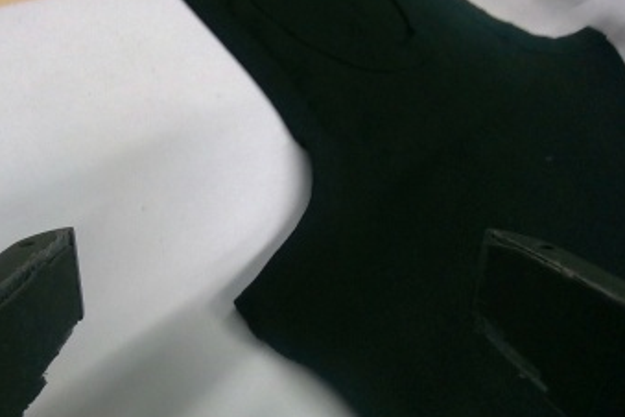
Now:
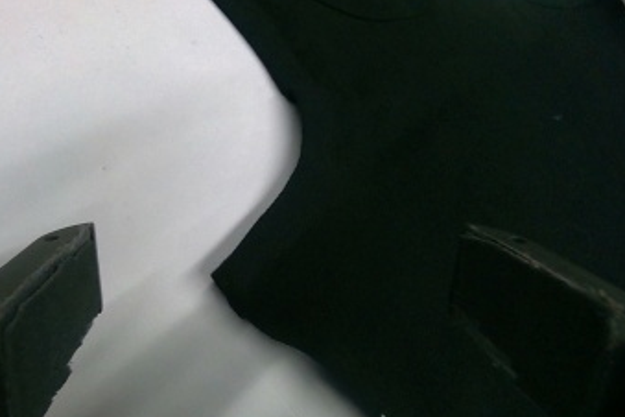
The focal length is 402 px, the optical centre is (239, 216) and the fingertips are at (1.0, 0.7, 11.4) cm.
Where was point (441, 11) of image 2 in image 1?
[440, 61]
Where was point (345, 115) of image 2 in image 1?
[351, 160]
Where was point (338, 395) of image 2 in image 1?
[343, 408]
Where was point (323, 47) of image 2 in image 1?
[332, 97]
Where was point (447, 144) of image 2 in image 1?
[444, 185]
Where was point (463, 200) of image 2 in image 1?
[459, 236]
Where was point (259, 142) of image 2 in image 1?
[272, 184]
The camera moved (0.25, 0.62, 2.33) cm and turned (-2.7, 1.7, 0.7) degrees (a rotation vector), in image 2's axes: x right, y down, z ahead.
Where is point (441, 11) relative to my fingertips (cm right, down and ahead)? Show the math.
Match in image 1: (440, 61)
Lens distortion: small
With the camera's turn undone = (440, 61) rotated by (2.7, -1.7, -0.7) degrees = (427, 39)
Disparity in y = 39 − 11 = 28 px
Pixels from centre = 39 − 216 = -177 px
Depth = (focal length × move down − pixels from centre × move ahead) / disparity = (402 × 0.62 − (-177) × 2.33) / 28 = (249.24 − (-412.41)) / 28 = 661.65 / 28 = 23.6 cm
Right of the camera ≈ 12.0 cm
Down from the camera ≈ -12.1 cm
Offset = (right, down, depth) − fingertips = (12.0, -12.1, 23.6) − (1.0, 0.7, 11.4) = (11.0, -12.8, 12.2) cm
Between the fingers? no
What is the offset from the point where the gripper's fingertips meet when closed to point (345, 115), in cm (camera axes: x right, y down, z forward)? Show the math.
Match in image 1: (351, 160)
Lens distortion: small
With the camera's turn undone = (351, 160) rotated by (2.7, -1.7, -0.7) degrees = (338, 140)
Disparity in y = 140 − 115 = 25 px
Pixels from centre = 140 − 216 = -76 px
Depth = (focal length × move down − pixels from centre × move ahead) / disparity = (402 × 0.62 − (-76) × 2.33) / 25 = (249.24 − (-177.08)) / 25 = 426.32 / 25 = 17.1 cm
Right of the camera = (x − centre x) × depth / focal length = (345 − 239) × 17.1 / 402 = 4.5 cm
Down from the camera = (y − centre y) × depth / focal length = (115 − 216) × 17.1 / 402 = -4.3 cm
Offset = (right, down, depth) − fingertips = (4.5, -4.3, 17.1) − (1.0, 0.7, 11.4) = (3.5, -5.0, 5.7) cm
Between the fingers? no
